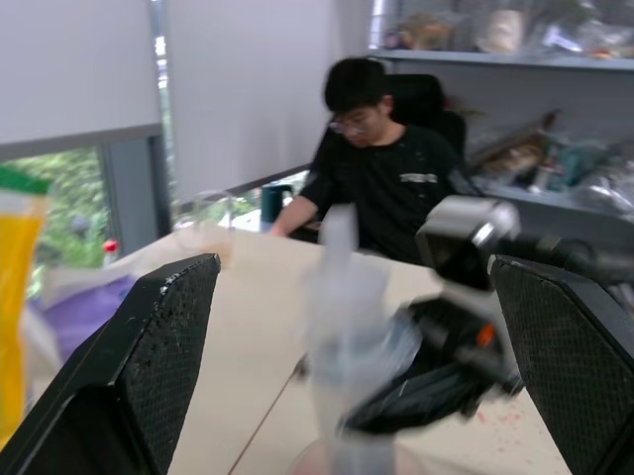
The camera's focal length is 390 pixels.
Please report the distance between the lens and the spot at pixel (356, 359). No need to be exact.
It's about 161 mm away.
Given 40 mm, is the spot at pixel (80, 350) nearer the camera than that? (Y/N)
N.
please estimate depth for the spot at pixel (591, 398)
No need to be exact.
Looks like 66 mm.
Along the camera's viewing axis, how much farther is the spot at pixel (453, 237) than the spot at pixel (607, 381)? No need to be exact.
139 mm, approximately.
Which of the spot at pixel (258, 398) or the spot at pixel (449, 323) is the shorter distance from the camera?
The spot at pixel (449, 323), by the look of it.
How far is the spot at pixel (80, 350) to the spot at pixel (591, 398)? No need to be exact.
Close to 85 mm.
